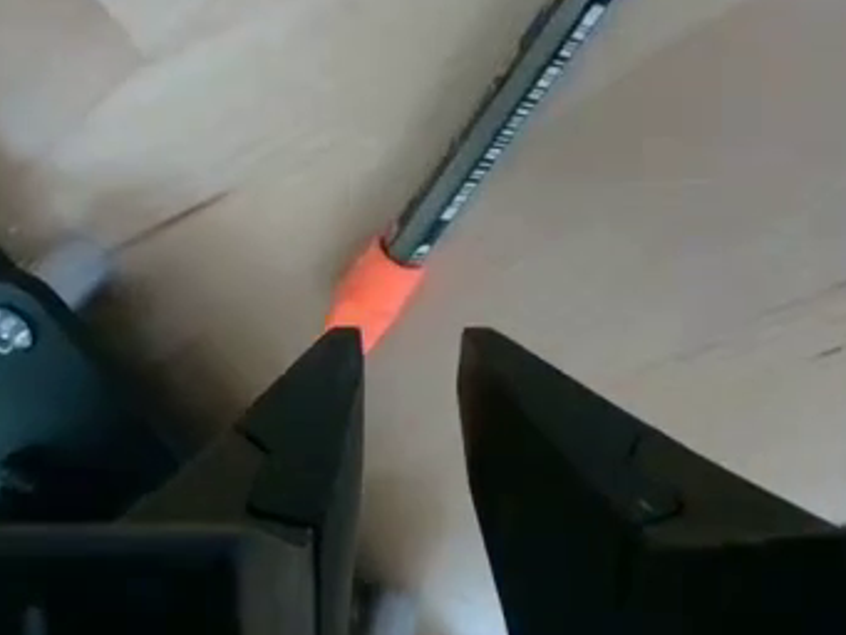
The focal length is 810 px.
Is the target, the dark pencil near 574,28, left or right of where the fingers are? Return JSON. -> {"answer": "right"}
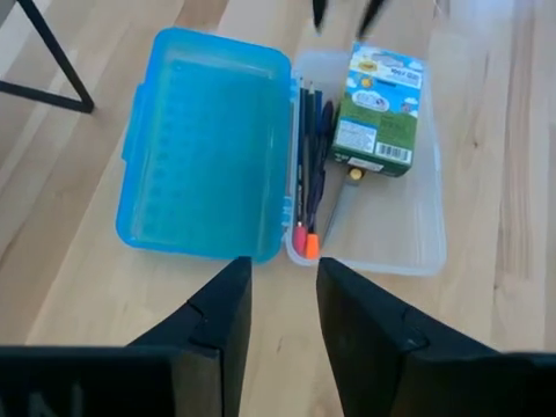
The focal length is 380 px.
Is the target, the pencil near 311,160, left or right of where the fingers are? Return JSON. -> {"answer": "right"}
